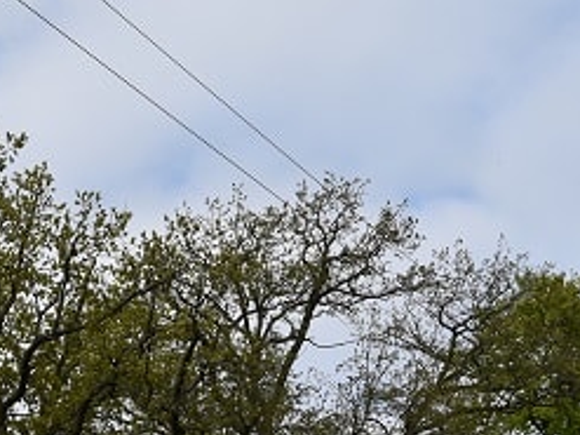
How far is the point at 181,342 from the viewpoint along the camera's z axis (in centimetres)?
2194

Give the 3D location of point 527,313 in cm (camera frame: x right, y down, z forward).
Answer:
(507, 204, 2652)

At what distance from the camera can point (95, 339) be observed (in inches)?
789

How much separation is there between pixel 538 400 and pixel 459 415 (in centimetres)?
279

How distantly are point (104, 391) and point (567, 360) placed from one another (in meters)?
10.7

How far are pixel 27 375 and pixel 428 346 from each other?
9.19 metres

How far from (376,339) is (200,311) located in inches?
152

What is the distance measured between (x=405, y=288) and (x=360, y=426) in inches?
166

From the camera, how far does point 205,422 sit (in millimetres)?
20425

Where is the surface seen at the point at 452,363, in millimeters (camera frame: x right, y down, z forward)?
(3257, 2916, 24999)

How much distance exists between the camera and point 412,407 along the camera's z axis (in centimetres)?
2270

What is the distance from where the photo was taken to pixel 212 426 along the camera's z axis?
20495mm

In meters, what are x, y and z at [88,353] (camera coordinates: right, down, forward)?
(-3.18, 2.13, 19.44)

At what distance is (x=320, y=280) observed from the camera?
83.3 ft

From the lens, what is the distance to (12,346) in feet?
69.0

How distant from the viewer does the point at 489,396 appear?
25450 millimetres

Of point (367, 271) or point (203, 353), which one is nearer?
point (203, 353)

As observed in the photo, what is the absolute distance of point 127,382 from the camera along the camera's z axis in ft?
63.8

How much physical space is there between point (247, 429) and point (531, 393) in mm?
7296
